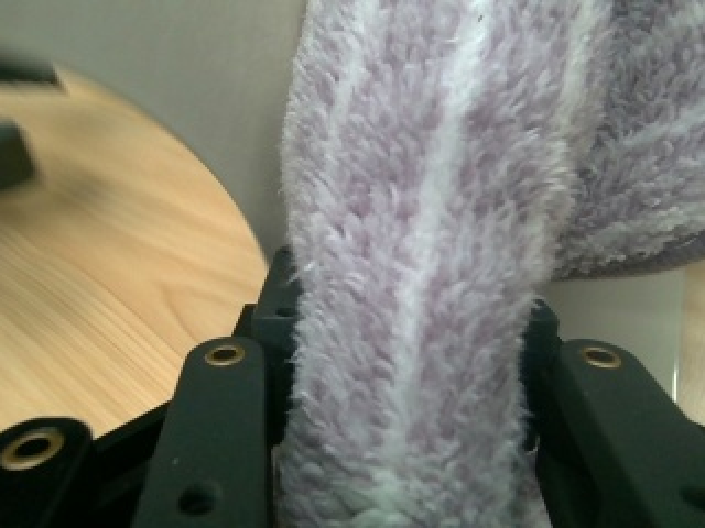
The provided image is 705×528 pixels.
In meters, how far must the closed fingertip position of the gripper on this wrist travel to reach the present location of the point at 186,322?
0.07

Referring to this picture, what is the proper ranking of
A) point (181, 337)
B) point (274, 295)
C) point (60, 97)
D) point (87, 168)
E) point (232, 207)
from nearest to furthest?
1. point (274, 295)
2. point (181, 337)
3. point (232, 207)
4. point (87, 168)
5. point (60, 97)

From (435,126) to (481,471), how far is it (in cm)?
4.6

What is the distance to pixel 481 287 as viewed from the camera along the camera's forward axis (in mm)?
64

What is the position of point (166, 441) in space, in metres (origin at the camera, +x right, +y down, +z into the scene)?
(-0.021, 0.020, 0.053)

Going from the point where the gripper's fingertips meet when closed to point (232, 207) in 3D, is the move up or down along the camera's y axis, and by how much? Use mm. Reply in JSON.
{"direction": "up", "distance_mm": 27}

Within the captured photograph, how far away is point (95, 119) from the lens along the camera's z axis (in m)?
0.22

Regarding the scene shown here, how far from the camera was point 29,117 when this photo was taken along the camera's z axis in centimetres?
23.6

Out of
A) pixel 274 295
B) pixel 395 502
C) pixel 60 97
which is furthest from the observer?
pixel 60 97

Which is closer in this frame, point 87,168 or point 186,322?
point 186,322

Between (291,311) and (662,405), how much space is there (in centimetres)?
5.3

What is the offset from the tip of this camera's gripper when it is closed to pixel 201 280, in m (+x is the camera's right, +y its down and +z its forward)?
(-0.056, -0.001, 0.044)

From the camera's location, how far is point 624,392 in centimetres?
6.4

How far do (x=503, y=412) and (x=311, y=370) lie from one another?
2.7 centimetres

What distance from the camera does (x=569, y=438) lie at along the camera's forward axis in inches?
2.49

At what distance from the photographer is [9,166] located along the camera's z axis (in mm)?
140

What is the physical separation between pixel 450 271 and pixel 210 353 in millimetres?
37

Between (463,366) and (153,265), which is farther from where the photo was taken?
(153,265)

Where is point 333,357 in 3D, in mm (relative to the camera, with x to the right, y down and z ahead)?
(-3, 13, 67)

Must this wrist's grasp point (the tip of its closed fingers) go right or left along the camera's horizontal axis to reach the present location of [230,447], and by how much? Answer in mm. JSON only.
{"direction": "left", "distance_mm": 20}

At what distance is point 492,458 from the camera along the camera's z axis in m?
0.06

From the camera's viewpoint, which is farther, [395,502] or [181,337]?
[181,337]

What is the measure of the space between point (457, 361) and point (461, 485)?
1.6 cm

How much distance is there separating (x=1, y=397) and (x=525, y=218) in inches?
6.71

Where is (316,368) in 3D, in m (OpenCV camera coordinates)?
(-0.005, 0.015, 0.069)

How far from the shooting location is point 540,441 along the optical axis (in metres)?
0.07

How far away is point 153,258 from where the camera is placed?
0.17 meters
